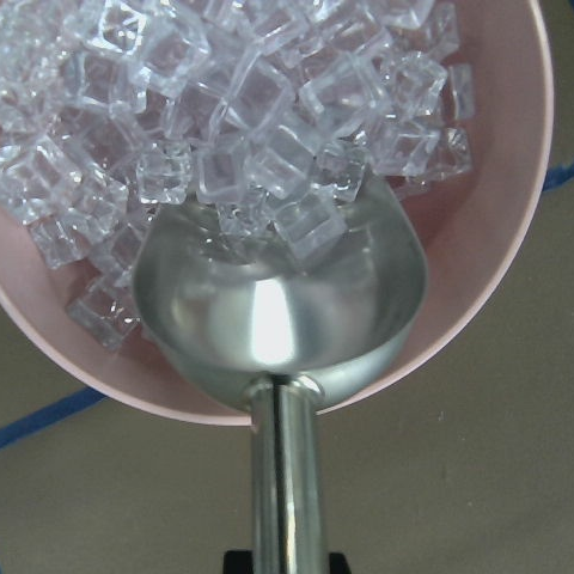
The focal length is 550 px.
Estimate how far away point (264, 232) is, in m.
0.172
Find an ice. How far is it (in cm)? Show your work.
Location: (105, 310)
Opposite edges: (85, 291), (130, 332)
Apparent size = sqrt((130 - 85)^2 + (332 - 291)^2) = 61 px
Actual size ≈ 2.5 cm
Distance from the camera = focal length * actual size / apparent size = 550 * 2.5 / 61 = 22.5 cm
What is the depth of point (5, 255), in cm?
20.2
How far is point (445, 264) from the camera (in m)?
0.223
